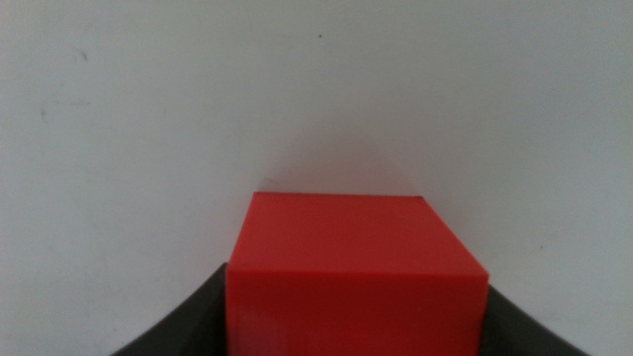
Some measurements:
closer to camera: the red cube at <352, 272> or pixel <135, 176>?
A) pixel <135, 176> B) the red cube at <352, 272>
B

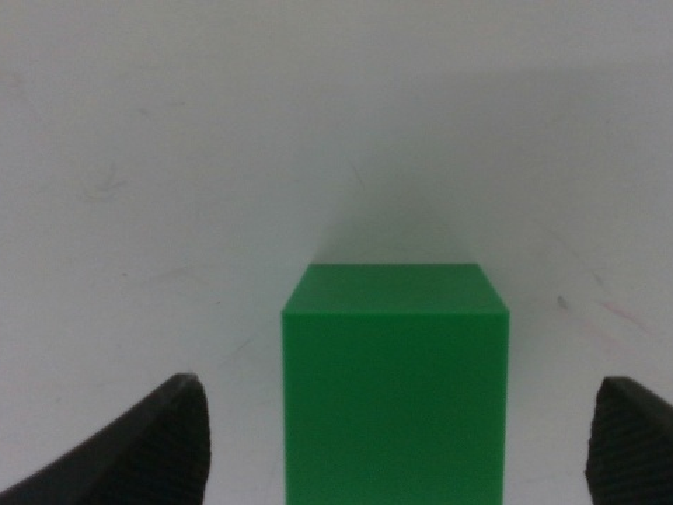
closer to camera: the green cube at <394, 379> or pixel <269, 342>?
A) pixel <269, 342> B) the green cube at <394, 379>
B

